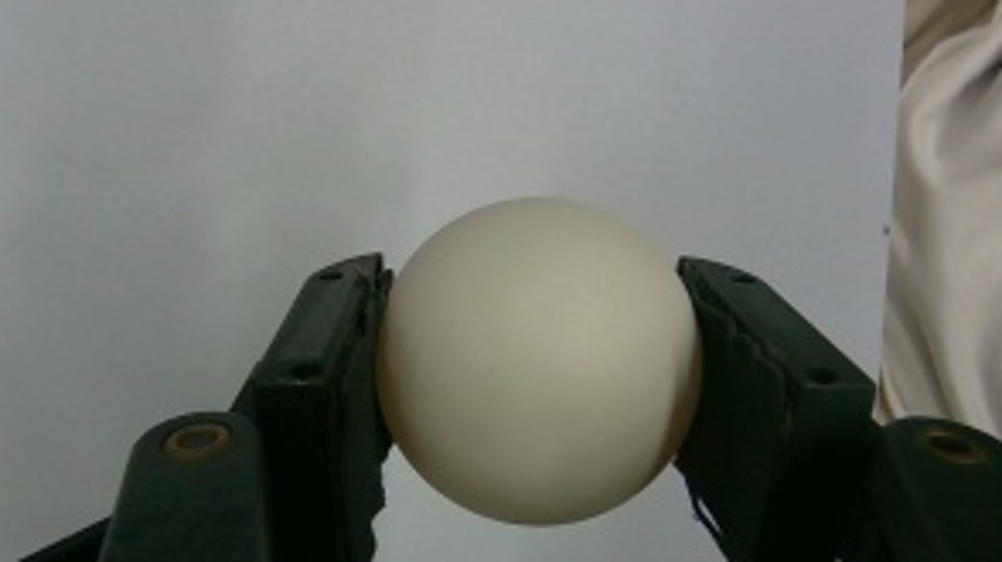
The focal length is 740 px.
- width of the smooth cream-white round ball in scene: 0.033 m
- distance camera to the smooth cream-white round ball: 0.071 m
